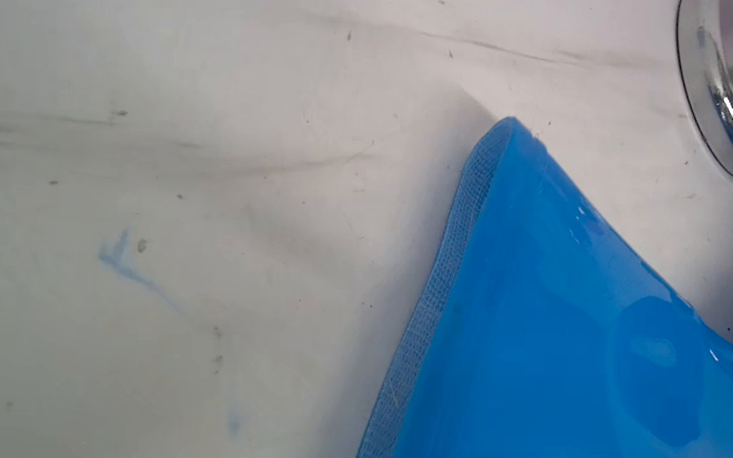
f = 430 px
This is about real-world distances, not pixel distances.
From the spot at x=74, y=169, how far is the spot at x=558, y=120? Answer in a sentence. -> The estimated distance from the spot at x=558, y=120 to the spot at x=74, y=169 is 0.201 m.
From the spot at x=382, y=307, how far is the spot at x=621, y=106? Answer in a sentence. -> The estimated distance from the spot at x=621, y=106 to the spot at x=382, y=307 is 0.195 m.
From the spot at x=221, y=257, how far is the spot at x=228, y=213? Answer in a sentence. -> The estimated distance from the spot at x=228, y=213 to the spot at x=221, y=257 is 0.013 m.
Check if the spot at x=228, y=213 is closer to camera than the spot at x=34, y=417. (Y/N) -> N
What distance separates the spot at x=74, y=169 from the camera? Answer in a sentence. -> From the lens, the spot at x=74, y=169 is about 0.118 m away.
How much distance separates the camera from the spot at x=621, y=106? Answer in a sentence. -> In camera coordinates, the spot at x=621, y=106 has a depth of 0.246 m.
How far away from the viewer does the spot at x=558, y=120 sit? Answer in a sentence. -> The camera's distance to the spot at x=558, y=120 comes out to 0.215 m.
